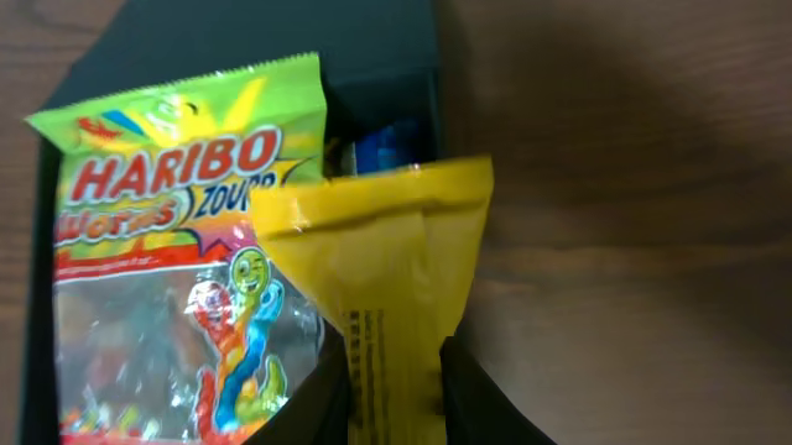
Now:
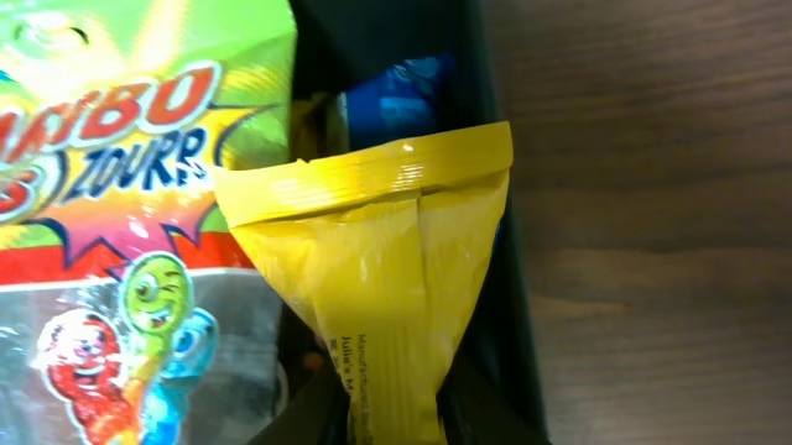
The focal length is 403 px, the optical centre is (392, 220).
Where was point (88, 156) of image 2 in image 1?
[206, 190]
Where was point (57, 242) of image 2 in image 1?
[195, 242]
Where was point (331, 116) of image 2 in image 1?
[345, 157]
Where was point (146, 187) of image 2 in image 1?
[243, 209]
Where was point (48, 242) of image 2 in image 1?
[190, 242]
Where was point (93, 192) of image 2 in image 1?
[212, 212]
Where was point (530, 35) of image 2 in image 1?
[478, 96]
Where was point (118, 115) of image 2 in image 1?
[219, 163]
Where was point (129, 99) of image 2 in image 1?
[223, 152]
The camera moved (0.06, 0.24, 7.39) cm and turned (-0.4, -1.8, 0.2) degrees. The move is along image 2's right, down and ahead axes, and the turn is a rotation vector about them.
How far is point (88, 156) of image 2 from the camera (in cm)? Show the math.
In image 1: (206, 190)
Lens distortion: small
Corrected for the turn = (206, 190) rotated by (0.4, 1.8, -0.2) degrees = (221, 188)
Parallax in x = 221 - 88 = 133 px
Pixels from centre = 221 - 392 = -171 px
Depth = (focal length * move right - pixels from centre * move ahead) / parallax = (403 * 0.06 - (-171) * 7.39) / 133 = (24.18 - (-1263.69)) / 133 = 1287.87 / 133 = 9.7 cm
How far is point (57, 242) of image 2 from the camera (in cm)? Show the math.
In image 1: (195, 242)
Lens distortion: small
Corrected for the turn = (195, 242) rotated by (0.4, 1.8, -0.2) degrees = (211, 240)
Parallax in x = 211 - 57 = 154 px
Pixels from centre = 211 - 392 = -181 px
Depth = (focal length * move right - pixels from centre * move ahead) / parallax = (403 * 0.06 - (-181) * 7.39) / 154 = (24.18 - (-1337.59)) / 154 = 1361.77 / 154 = 8.8 cm
